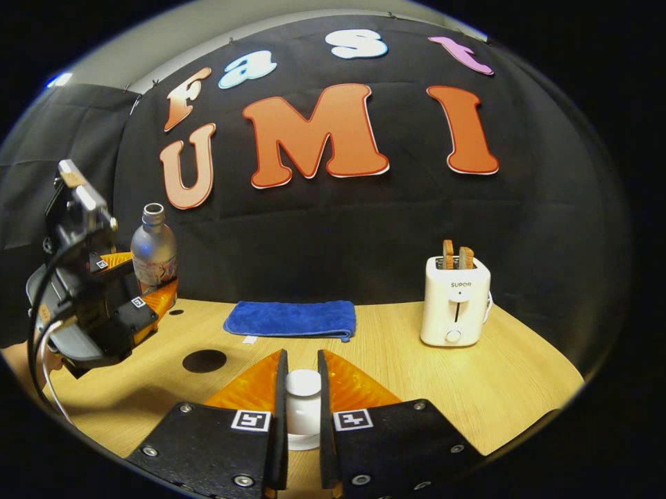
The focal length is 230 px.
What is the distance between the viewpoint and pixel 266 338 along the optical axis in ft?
1.404

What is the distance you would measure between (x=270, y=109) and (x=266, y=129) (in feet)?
0.254

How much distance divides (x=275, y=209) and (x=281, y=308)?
30.0 cm

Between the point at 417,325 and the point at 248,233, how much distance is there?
51.6 centimetres

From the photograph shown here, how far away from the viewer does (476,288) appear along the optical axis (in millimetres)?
297

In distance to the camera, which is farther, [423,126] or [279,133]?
[279,133]

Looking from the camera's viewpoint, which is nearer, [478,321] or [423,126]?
[478,321]

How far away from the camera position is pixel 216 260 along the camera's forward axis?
633 mm

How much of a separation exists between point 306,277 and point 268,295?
0.143 metres

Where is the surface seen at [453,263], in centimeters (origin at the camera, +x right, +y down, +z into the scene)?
(25.5, 3.1, 41.6)

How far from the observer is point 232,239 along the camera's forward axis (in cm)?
60.4

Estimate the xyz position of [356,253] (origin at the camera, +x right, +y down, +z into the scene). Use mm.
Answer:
(59, 11, 554)

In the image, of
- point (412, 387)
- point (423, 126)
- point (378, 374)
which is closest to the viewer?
point (412, 387)

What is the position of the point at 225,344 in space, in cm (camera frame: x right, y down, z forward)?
(-22.7, 23.5, 39.6)

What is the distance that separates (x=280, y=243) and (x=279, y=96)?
19.49 inches

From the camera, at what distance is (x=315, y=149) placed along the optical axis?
50.3 centimetres

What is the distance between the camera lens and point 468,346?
0.314m

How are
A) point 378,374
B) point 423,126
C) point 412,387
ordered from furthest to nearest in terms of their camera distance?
1. point 423,126
2. point 378,374
3. point 412,387

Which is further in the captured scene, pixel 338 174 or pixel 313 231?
pixel 313 231

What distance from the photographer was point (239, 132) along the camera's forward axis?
1.717ft

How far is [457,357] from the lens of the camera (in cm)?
29.0

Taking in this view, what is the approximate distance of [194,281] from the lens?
2.215 ft

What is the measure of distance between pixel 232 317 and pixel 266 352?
0.595ft
